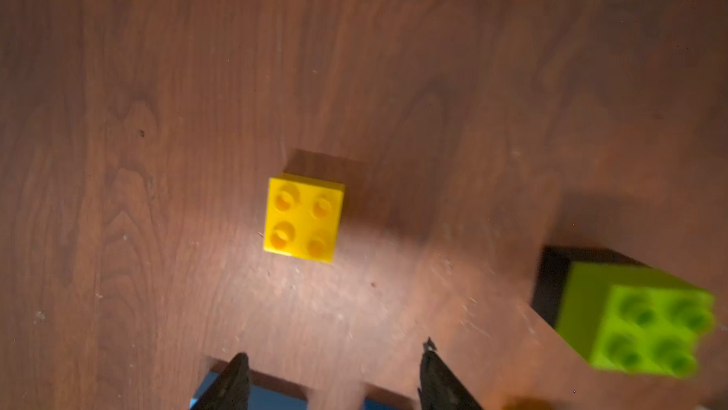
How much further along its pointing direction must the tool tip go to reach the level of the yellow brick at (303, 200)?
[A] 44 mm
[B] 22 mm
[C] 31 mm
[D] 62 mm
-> [A]
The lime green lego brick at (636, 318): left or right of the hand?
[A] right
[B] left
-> [A]
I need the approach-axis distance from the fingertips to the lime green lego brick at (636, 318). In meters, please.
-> 0.008 m
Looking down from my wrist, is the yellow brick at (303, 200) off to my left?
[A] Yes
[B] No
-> [A]
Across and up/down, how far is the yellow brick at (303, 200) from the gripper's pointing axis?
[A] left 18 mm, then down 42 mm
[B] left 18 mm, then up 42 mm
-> [B]
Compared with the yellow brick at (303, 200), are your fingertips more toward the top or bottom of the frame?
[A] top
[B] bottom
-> [B]
